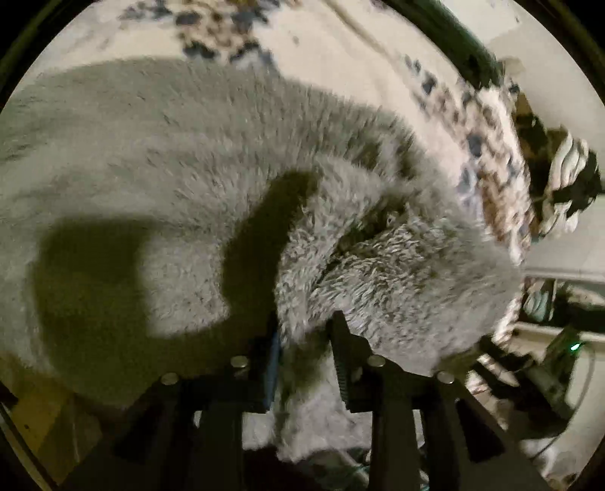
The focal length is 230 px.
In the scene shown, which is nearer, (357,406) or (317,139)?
(357,406)

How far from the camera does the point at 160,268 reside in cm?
11.3

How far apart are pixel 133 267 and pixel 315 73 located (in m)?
0.192

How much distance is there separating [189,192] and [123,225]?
46mm

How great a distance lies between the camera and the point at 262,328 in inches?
5.14

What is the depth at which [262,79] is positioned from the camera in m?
0.125

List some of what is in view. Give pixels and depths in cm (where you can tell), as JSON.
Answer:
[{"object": "fluffy grey towel", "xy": [159, 158], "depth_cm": 10.9}, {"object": "floral blanket", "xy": [340, 49]}]

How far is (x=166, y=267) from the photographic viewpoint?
0.114 metres

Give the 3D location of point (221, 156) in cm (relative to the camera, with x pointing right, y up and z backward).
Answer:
(-4.9, 5.9, -12.2)

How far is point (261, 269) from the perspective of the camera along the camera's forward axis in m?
0.131

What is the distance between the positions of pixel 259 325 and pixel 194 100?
15.0cm

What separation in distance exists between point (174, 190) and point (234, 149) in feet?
0.140

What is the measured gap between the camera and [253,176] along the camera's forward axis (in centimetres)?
12.9

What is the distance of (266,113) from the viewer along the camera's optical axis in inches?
5.06

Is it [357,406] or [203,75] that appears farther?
[203,75]

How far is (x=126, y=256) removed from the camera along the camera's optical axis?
105 mm

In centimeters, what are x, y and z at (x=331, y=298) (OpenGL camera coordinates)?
(1.5, -2.4, -12.6)
